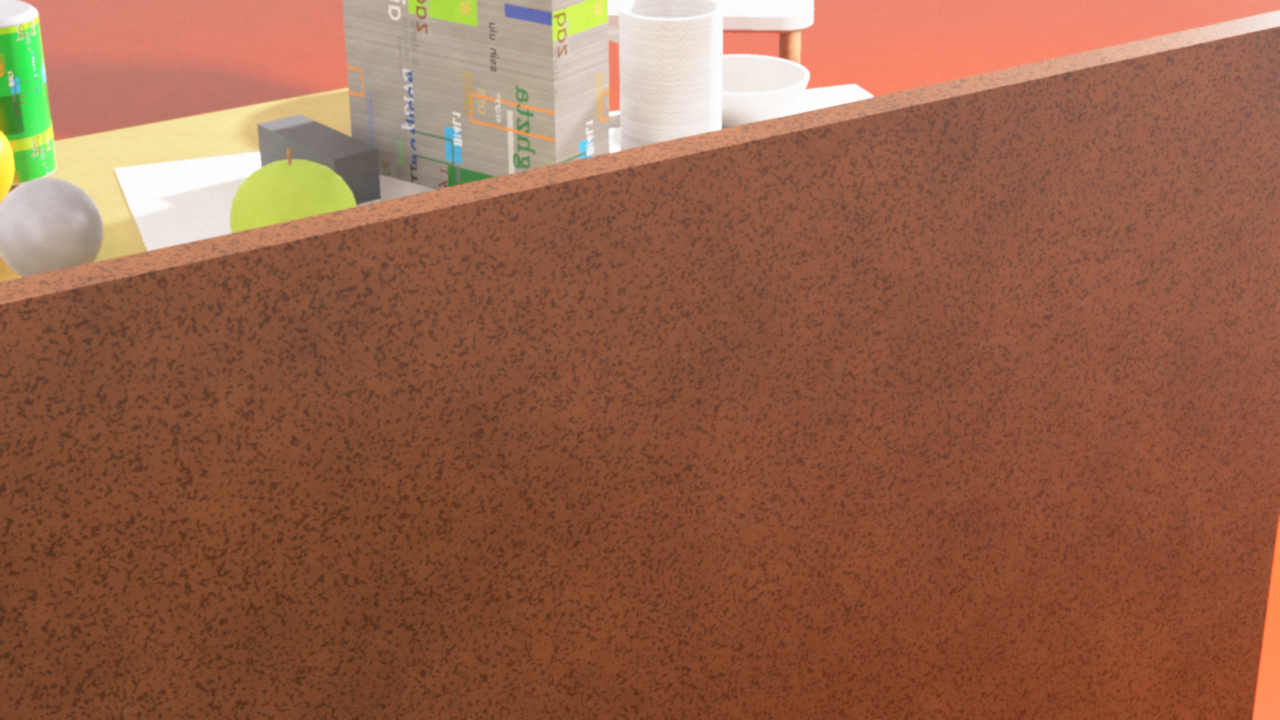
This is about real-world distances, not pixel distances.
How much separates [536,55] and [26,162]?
38.4 centimetres

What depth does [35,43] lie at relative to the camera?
4.881 ft

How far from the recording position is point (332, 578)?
0.836 meters

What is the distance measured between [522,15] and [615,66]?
2.804 metres

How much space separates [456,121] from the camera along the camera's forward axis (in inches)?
57.70

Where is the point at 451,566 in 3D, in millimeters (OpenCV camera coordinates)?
(-77, 84, 867)

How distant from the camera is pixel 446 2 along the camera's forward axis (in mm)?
1434

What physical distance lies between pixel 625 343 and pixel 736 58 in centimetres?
83.6

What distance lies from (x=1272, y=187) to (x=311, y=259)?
52.9 centimetres

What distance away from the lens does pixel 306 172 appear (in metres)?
1.316

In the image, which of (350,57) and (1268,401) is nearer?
(1268,401)

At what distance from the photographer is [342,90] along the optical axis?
5.650 feet

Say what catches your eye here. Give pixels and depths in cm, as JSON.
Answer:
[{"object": "bowl", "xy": [757, 80], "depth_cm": 167.4}, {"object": "ball", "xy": [49, 227], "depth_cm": 130.4}]

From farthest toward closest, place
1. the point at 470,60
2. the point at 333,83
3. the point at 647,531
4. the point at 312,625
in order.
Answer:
the point at 333,83 > the point at 470,60 > the point at 647,531 > the point at 312,625

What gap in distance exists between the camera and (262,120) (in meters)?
1.651

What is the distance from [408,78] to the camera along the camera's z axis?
4.853ft

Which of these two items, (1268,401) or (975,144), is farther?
(1268,401)

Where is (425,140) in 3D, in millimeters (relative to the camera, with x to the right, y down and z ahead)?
(-150, -154, 1490)
